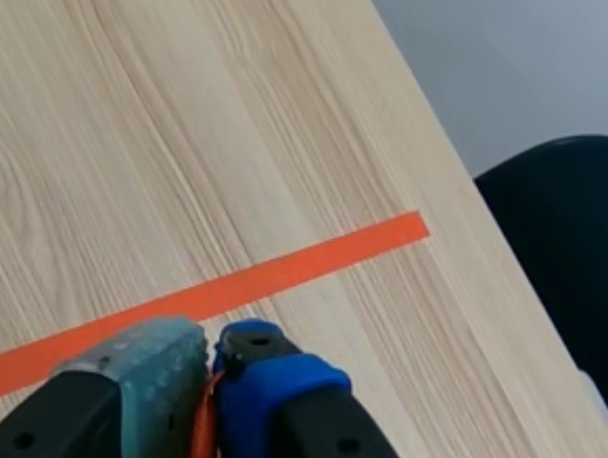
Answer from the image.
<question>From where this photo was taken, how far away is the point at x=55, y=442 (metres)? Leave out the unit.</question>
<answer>0.087</answer>
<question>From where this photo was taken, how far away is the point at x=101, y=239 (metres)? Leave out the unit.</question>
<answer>0.441</answer>
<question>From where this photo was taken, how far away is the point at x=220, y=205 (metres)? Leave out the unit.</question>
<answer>0.485</answer>
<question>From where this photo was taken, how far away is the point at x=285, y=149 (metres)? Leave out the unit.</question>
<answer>0.527</answer>
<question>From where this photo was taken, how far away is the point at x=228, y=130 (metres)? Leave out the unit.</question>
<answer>0.513</answer>
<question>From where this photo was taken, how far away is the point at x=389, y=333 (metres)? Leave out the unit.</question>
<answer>0.503</answer>
